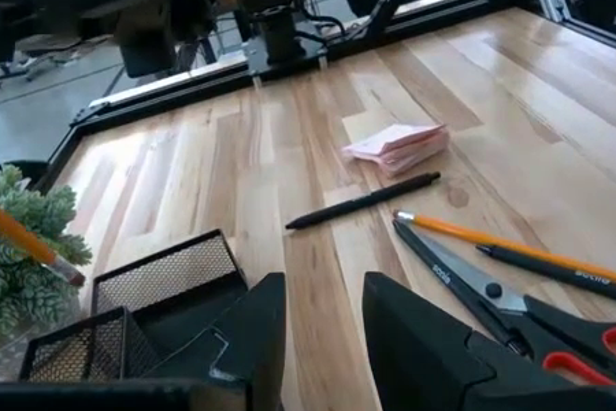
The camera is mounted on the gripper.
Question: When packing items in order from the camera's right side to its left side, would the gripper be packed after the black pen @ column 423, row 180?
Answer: yes

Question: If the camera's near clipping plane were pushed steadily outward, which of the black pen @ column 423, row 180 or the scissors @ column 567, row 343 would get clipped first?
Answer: the scissors

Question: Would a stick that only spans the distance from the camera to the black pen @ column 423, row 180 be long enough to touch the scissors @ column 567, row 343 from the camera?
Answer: yes

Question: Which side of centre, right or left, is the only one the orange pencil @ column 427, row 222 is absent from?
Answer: left

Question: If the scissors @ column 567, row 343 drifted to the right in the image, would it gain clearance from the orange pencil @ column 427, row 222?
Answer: yes

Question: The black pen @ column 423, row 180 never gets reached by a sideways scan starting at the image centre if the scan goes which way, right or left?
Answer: left

